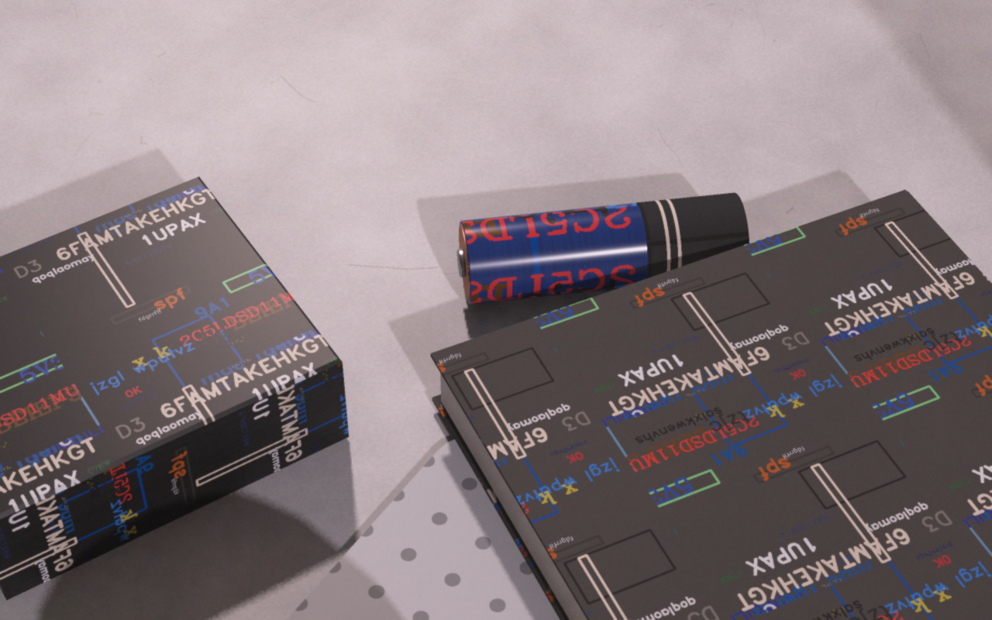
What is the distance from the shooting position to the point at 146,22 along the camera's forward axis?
53.1 centimetres

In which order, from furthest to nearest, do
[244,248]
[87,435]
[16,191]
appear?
[16,191] → [244,248] → [87,435]

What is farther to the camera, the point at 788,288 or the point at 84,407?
the point at 788,288

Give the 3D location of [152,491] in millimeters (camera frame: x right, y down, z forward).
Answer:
(-75, 40, 397)

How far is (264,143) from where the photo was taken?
495 millimetres

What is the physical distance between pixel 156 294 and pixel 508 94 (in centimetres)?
13.5

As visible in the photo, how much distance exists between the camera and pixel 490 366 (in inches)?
16.35

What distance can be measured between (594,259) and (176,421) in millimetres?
112

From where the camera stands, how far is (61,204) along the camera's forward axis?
0.479 m

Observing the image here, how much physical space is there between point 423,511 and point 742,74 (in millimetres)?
178

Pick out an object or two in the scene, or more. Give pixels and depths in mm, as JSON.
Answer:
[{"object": "battery", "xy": [594, 246], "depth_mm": 443}]

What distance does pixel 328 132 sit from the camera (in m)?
0.499

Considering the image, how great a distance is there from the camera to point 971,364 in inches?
16.39

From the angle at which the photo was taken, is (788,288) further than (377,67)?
No

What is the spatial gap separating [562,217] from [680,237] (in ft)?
0.097

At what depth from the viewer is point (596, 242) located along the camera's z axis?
0.443 meters

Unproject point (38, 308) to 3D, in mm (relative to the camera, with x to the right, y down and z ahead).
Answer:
(-104, 0, 415)

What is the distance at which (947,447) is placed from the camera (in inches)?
15.74
